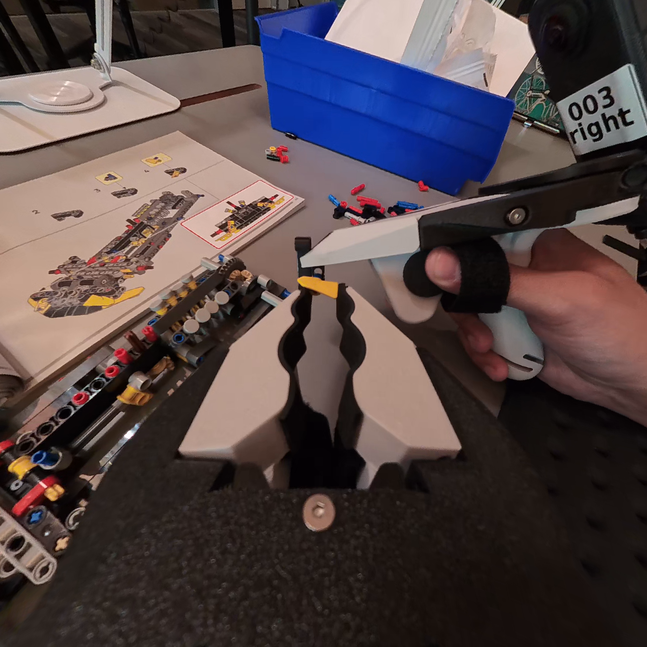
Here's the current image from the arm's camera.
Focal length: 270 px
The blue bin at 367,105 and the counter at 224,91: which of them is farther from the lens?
counter
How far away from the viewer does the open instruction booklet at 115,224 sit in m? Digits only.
0.23
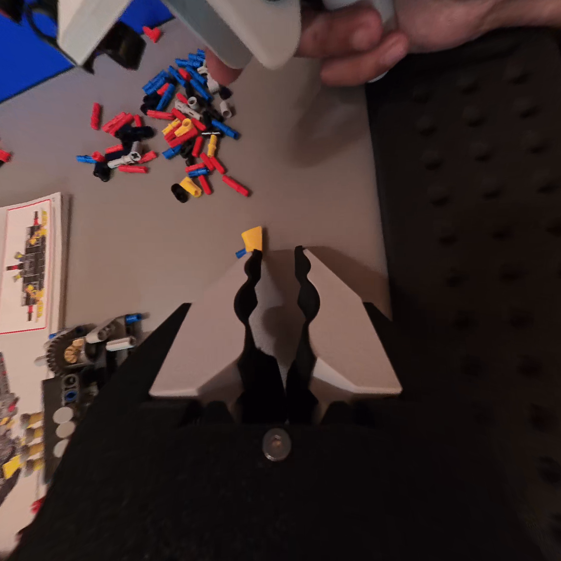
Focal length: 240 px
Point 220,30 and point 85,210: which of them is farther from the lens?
point 85,210
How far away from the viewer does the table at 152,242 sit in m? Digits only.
0.18
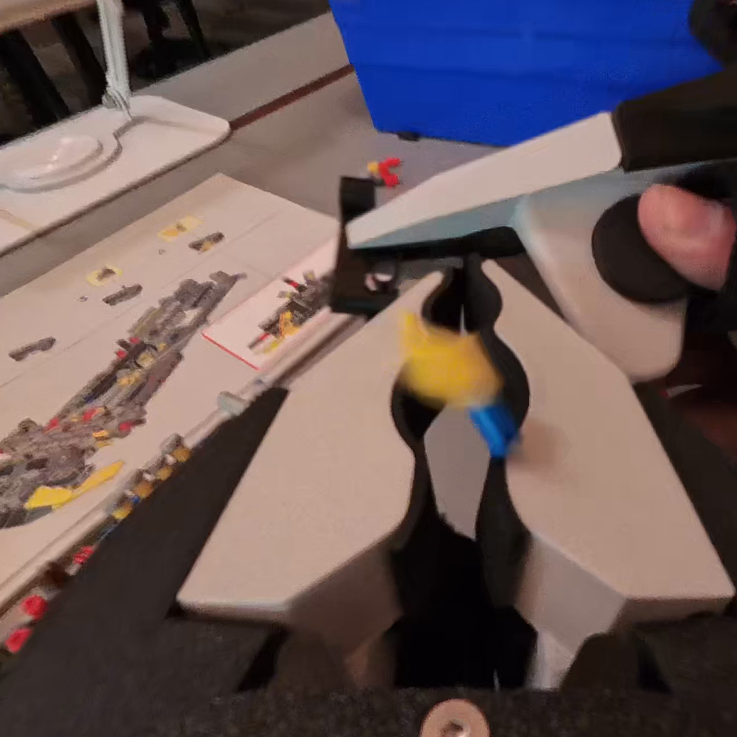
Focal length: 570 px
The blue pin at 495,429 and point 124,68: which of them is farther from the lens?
point 124,68
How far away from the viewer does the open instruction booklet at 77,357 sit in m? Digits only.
0.32
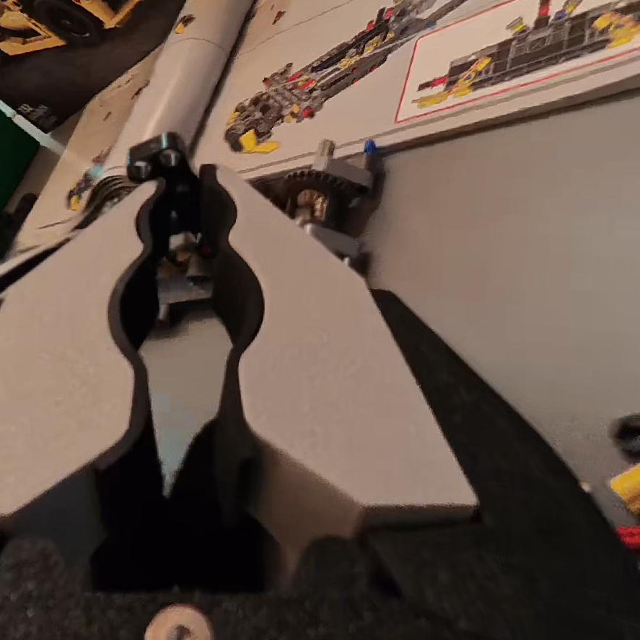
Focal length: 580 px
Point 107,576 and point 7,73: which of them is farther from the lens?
point 7,73
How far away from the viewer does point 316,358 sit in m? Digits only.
0.09
